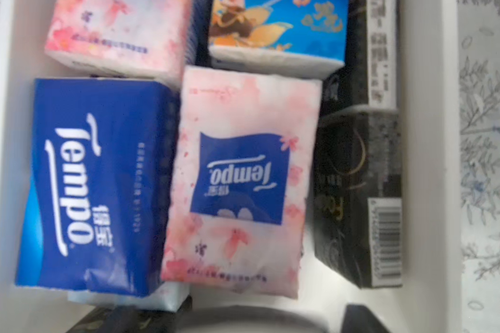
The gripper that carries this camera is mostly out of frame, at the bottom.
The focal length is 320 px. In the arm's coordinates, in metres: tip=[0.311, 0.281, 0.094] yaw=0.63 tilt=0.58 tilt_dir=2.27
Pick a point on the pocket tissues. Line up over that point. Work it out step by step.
Pocket tissues: pixel (98, 190)
Spot straight below the gripper: (244, 301)
Error right in the picture ≈ -0.051 m
Error up in the picture ≈ 0.035 m
Picture right, in the arm's axes = (cos(yaw), sin(yaw)) = (cos(0.63), sin(0.63)) = (0.808, 0.589)
Picture up, in the arm's axes = (-sin(yaw), cos(yaw)) = (-0.589, 0.808)
Move = error right × picture right + error up × picture up = -0.051 × (0.808, 0.589) + 0.035 × (-0.589, 0.808) = (-0.062, -0.002) m
Target = tip + move = (0.311, 0.281) + (-0.062, -0.002) = (0.249, 0.279) m
Distance to move = √((-0.062)² + (-0.002)²) = 0.062 m
Already lined up (within 0.02 m)? 0.062 ≥ 0.02, so no
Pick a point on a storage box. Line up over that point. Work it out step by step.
Storage box: pixel (432, 50)
Spot straight below the gripper: (244, 301)
Error right in the picture ≈ 0.068 m
Error up in the picture ≈ 0.083 m
Picture right, in the arm's axes = (cos(yaw), sin(yaw)) = (cos(0.63), sin(0.63)) = (0.808, 0.589)
Picture up, in the arm's axes = (-sin(yaw), cos(yaw)) = (-0.589, 0.808)
Move = error right × picture right + error up × picture up = 0.068 × (0.808, 0.589) + 0.083 × (-0.589, 0.808) = (0.006, 0.107) m
Target = tip + move = (0.311, 0.281) + (0.006, 0.107) = (0.317, 0.388) m
Distance to move = √(0.006² + 0.107²) = 0.107 m
Already lined up (within 0.02 m)? 0.107 ≥ 0.02, so no
